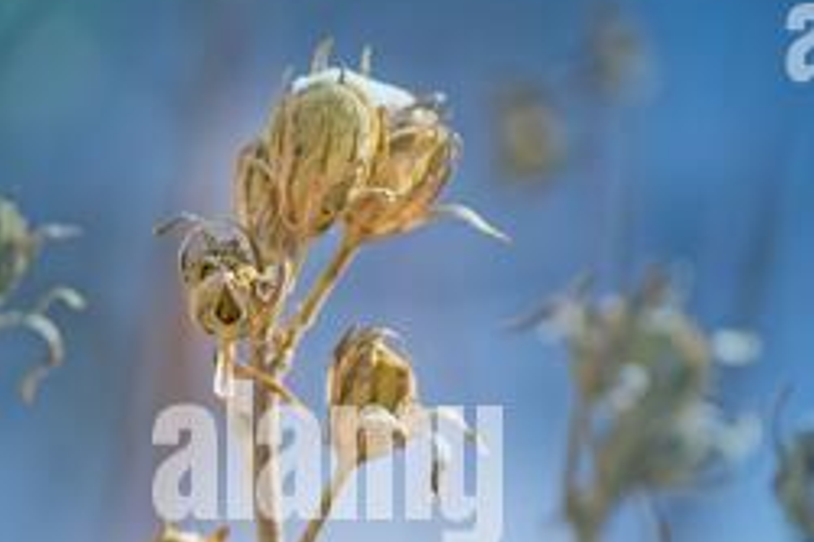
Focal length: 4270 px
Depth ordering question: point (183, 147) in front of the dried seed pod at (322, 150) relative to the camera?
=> Nope.
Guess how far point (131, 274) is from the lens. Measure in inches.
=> The depth is 30.9 inches.
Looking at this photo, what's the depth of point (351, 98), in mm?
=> Close to 529 millimetres.
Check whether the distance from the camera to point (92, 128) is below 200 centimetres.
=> Yep.
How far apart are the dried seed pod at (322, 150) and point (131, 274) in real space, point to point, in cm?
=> They're about 26.1 centimetres apart.
